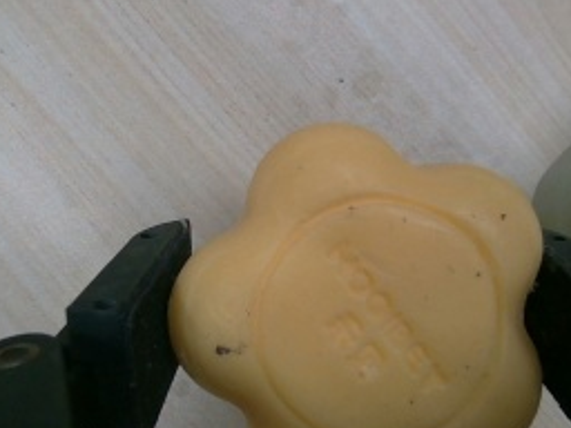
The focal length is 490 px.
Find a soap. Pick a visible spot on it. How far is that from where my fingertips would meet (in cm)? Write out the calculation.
Where the fingertips would meet: at (340, 259), depth ≈ 11.2 cm
Soap: at (360, 315), depth ≈ 7.2 cm
Forward = object depth - fingertip depth = 7.2 - 11.2 = -4.0 cm
Right of the fingertips ≈ 0.0 cm
Down from the fingertips ≈ 0.5 cm
Total distance = √(forward² + right² + down²) = √((-4.0)² + 0.0² + 0.5²) = 4.0 cm
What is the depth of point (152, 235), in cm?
9.2
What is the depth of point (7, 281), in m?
0.127
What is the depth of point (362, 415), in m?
0.072
